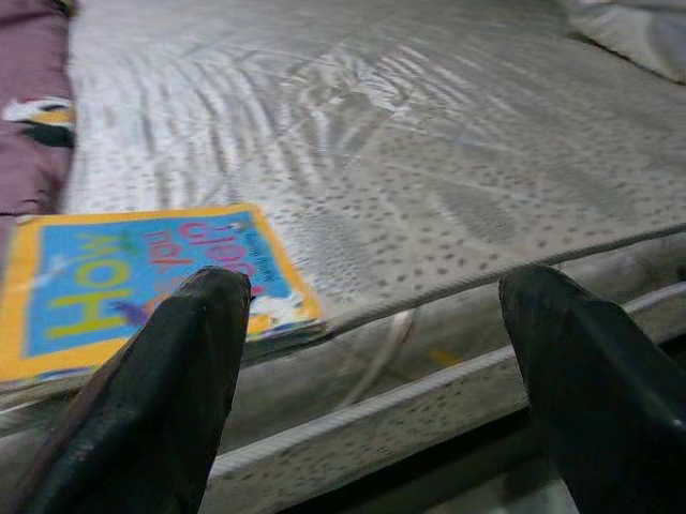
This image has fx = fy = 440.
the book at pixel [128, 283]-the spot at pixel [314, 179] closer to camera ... book at pixel [128, 283]
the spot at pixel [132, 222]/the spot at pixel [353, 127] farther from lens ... spot at pixel [353, 127]
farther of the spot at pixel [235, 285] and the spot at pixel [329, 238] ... spot at pixel [329, 238]
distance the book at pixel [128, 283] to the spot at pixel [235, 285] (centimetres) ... 23
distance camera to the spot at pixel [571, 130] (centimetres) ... 56
